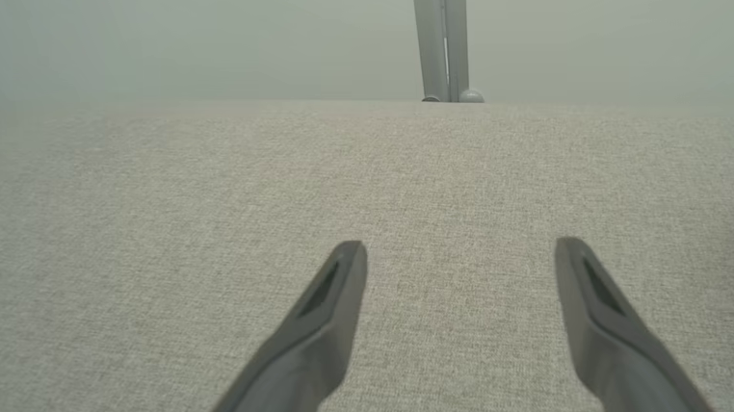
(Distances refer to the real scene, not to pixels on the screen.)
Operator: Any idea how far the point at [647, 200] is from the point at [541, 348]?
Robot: 125 millimeters
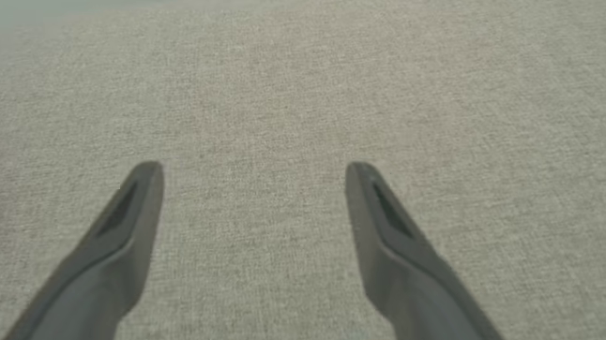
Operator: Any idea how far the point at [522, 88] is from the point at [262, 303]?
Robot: 162 millimeters
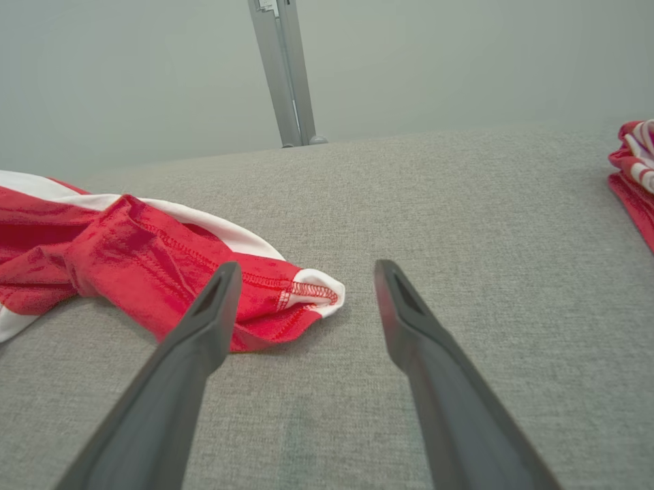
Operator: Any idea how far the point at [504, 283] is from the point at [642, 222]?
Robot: 97 millimeters
